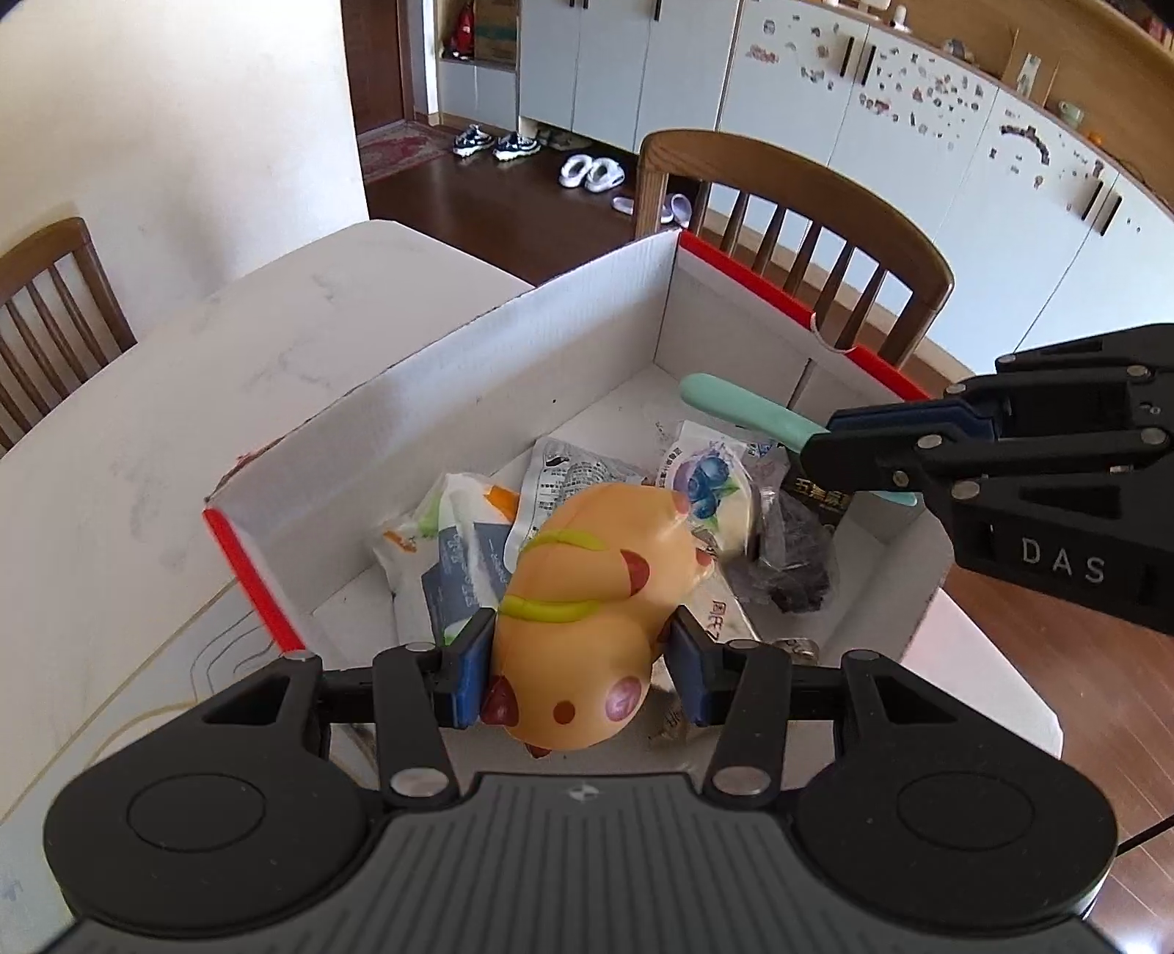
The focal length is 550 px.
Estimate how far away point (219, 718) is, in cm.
6.7
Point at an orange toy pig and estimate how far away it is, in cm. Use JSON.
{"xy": [593, 591], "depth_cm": 12.5}
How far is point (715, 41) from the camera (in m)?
1.305
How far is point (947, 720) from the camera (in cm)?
6.5
